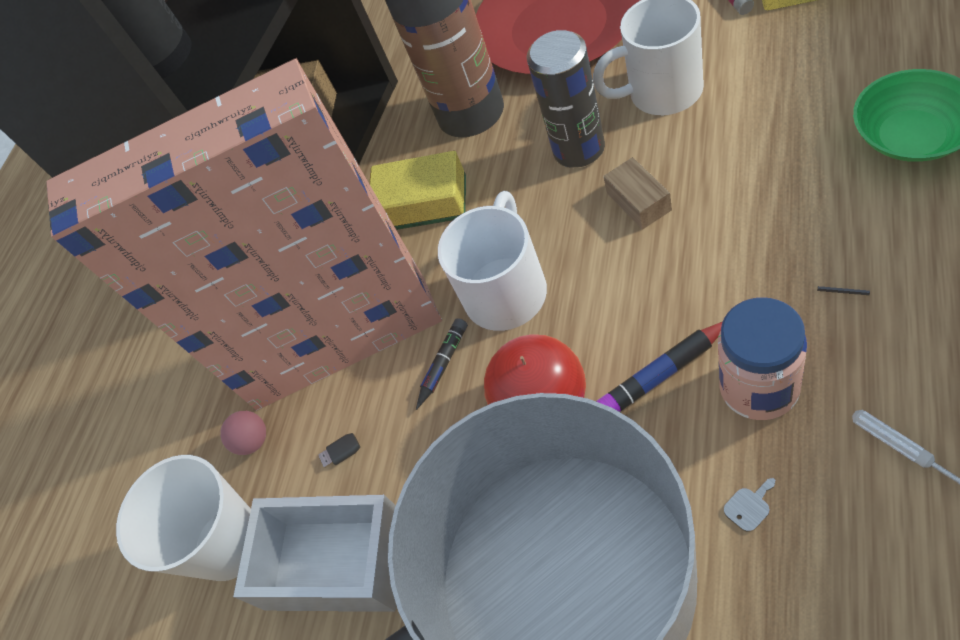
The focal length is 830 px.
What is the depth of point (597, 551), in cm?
62.6
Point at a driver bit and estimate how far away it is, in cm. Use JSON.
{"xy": [843, 290], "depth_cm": 68.1}
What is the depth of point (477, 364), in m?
0.741
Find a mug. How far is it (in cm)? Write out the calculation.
Location: (659, 68)
Opposite edges: (601, 57), (701, 57)
Size in the image = 701 - 601 = 100 px
True size: about 9.4 cm
Distance from the camera = focal length * true size / size in the image = 830 * 9.4 / 100 = 78.0 cm
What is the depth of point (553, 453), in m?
0.662
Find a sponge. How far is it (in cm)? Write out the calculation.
Location: (421, 189)
Opposite edges: (413, 158), (425, 224)
Size in the image = sqrt((425 - 413)^2 + (224 - 158)^2) = 67 px
True size: about 6.8 cm
Distance from the camera = focal length * true size / size in the image = 830 * 6.8 / 67 = 84.2 cm
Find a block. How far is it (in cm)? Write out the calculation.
Location: (638, 193)
Opposite edges: (614, 169), (661, 216)
Size in the image = sqrt((661 - 614)^2 + (216 - 169)^2) = 66 px
True size: about 6.3 cm
Distance from the camera = focal length * true size / size in the image = 830 * 6.3 / 66 = 79.2 cm
